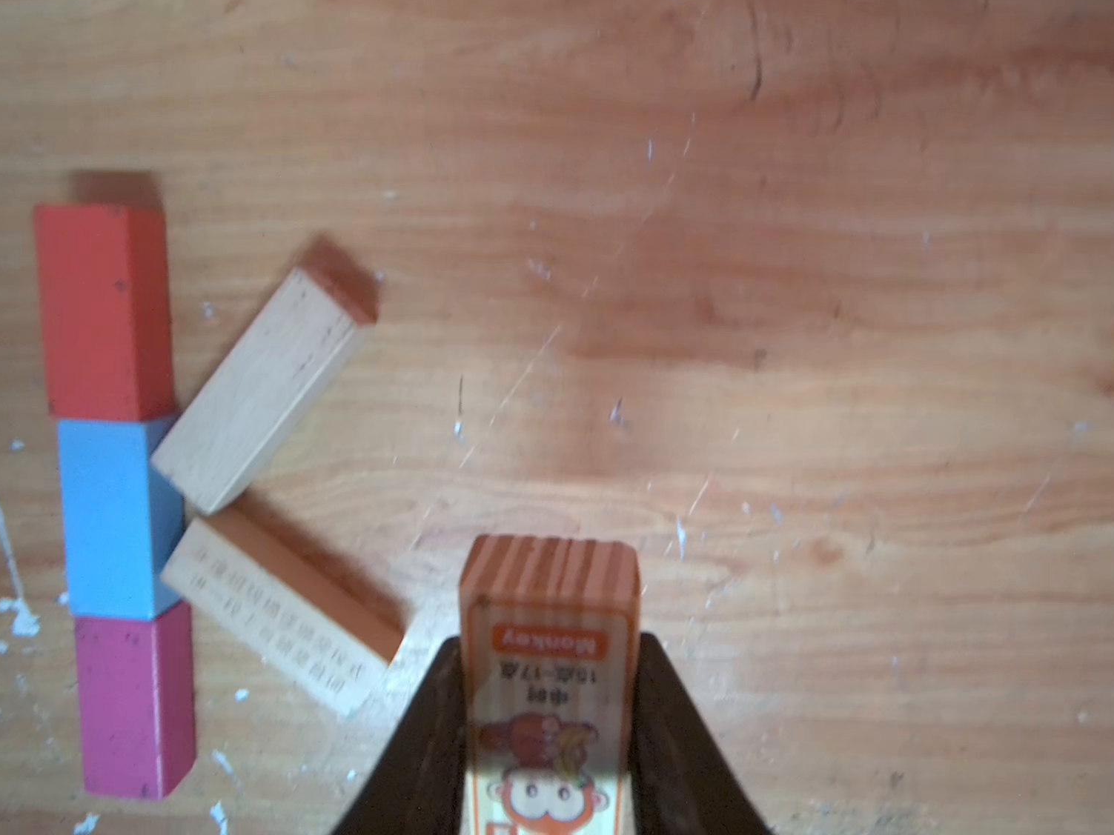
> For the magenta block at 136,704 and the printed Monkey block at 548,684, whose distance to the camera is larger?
magenta block
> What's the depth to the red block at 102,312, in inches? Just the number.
6.0
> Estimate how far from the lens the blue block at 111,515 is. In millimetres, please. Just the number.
158
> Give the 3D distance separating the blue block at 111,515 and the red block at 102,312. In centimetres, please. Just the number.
6.0
